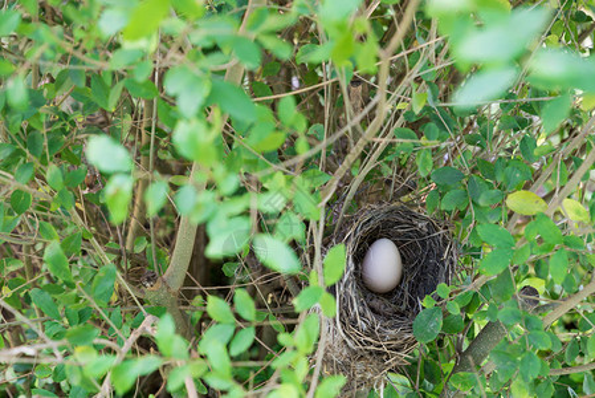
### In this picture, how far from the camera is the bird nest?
527 mm or so.

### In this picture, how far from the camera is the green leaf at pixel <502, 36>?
235 mm or so.

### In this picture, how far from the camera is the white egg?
526 mm or so.

